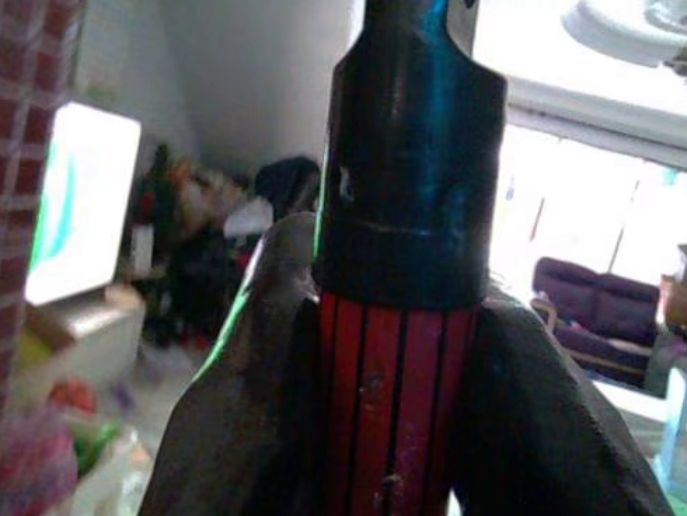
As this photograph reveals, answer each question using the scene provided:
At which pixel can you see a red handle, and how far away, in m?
(384,440), 0.069 m

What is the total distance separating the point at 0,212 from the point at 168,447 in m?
0.503

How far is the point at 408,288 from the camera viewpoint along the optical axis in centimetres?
6.4

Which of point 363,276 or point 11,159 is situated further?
point 11,159

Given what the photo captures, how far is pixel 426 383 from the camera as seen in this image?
0.221 ft

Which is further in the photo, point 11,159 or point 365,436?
point 11,159

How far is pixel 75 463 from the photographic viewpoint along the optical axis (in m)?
0.894

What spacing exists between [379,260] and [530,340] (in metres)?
0.022

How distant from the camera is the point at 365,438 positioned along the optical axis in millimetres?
69

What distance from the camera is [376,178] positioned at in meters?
0.063

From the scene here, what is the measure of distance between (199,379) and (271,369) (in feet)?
0.035

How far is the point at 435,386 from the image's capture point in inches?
2.67

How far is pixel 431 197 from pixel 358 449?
0.032 m

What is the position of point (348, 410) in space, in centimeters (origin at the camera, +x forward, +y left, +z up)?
(6.9, -0.1, -1.8)

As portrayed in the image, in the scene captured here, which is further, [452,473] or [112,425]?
[112,425]

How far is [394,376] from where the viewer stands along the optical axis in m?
0.067

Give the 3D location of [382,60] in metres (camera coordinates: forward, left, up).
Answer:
(0.063, -0.004, 0.022)

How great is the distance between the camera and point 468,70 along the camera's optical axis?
62mm
